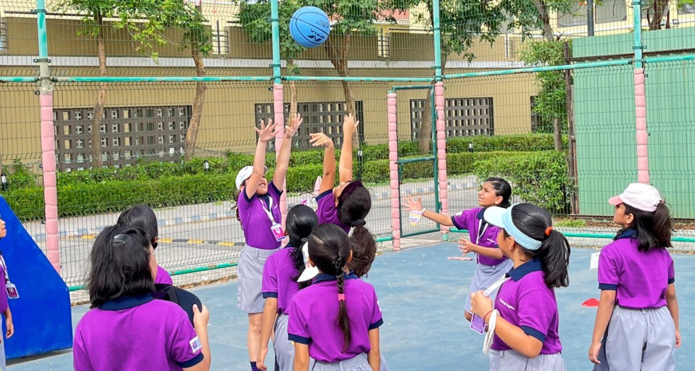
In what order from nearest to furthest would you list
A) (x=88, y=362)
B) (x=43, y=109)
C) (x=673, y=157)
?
1. (x=88, y=362)
2. (x=43, y=109)
3. (x=673, y=157)

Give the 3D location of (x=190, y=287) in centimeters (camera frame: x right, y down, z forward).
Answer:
(-183, 119, 960)

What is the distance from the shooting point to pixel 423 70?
1567 centimetres

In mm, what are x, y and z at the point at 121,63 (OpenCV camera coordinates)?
(-4304, -2326, 15773)

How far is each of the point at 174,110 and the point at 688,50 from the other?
7904 mm

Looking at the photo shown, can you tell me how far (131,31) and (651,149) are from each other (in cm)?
1020

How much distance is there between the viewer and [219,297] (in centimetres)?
905

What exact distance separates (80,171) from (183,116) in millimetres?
1855

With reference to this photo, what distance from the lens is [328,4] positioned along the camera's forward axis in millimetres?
16859

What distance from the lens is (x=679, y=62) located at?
39.4 ft

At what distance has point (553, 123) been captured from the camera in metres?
14.1

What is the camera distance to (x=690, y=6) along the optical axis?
1532cm

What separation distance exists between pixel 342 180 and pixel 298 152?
40.5 feet

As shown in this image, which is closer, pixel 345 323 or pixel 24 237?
pixel 345 323

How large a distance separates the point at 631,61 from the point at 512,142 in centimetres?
755

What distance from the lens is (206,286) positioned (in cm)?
968

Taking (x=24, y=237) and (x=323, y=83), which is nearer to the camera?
(x=24, y=237)

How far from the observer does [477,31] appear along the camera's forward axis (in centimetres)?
1271

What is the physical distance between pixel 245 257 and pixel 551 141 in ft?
42.1

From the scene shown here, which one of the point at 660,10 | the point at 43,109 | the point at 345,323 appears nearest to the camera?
the point at 345,323

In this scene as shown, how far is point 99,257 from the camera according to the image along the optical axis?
9.73ft

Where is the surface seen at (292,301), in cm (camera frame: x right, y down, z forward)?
(-25, 53, 377)
